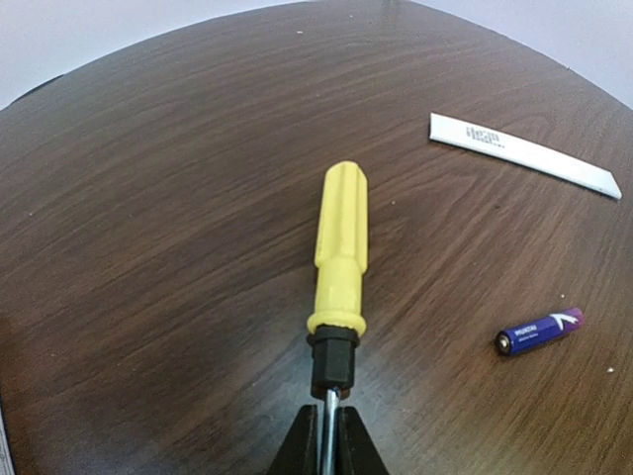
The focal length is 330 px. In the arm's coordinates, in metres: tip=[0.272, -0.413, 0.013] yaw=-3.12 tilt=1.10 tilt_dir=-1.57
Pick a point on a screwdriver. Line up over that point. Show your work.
Screwdriver: pixel (337, 326)
Where the gripper would land: (328, 420)
Offset right in the image ≈ 0.003 m
Offset up in the image ≈ 0.027 m
Image right, in the arm's axes = (cos(yaw), sin(yaw)) = (cos(-3.12), sin(-3.12)) = (-1.000, -0.022)
Image up, in the arm's axes = (-sin(yaw), cos(yaw)) = (0.022, -1.000)
Move = offset right × image right + offset up × image up = 0.003 × (-1.000, -0.022) + 0.027 × (0.022, -1.000) = (-0.002, -0.027) m
Target = tip + move = (0.272, -0.413) + (-0.002, -0.027) = (0.270, -0.440) m
Length of the move = √((-0.002)² + (-0.027)²) = 0.027 m
Lined up to begin with (within 0.02 m)? 0.027 ≥ 0.02, so no
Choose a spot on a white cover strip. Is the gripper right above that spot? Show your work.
White cover strip: pixel (456, 133)
Where the gripper would land: (328, 420)
Offset right in the image ≈ 0.079 m
Offset up in the image ≈ 0.158 m
Image right, in the arm's axes = (cos(yaw), sin(yaw)) = (cos(-3.12), sin(-3.12)) = (-1.000, -0.022)
Image up, in the arm's axes = (-sin(yaw), cos(yaw)) = (0.022, -1.000)
Move = offset right × image right + offset up × image up = 0.079 × (-1.000, -0.022) + 0.158 × (0.022, -1.000) = (-0.076, -0.160) m
Target = tip + move = (0.272, -0.413) + (-0.076, -0.160) = (0.196, -0.573) m
Length of the move = √((-0.076)² + (-0.160)²) = 0.177 m
Lined up (within 0.02 m)? 0.177 ≥ 0.02, so no
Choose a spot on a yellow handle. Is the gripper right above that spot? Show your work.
Yellow handle: pixel (341, 239)
Where the gripper would land: (328, 420)
Offset right in the image ≈ 0.004 m
Offset up in the image ≈ 0.061 m
Image right, in the arm's axes = (cos(yaw), sin(yaw)) = (cos(-3.12), sin(-3.12)) = (-1.000, -0.022)
Image up, in the arm's axes = (-sin(yaw), cos(yaw)) = (0.022, -1.000)
Move = offset right × image right + offset up × image up = 0.004 × (-1.000, -0.022) + 0.061 × (0.022, -1.000) = (-0.003, -0.061) m
Target = tip + move = (0.272, -0.413) + (-0.003, -0.061) = (0.269, -0.474) m
Length of the move = √((-0.003)² + (-0.061)²) = 0.061 m
Lined up (within 0.02 m)? 0.061 ≥ 0.02, so no
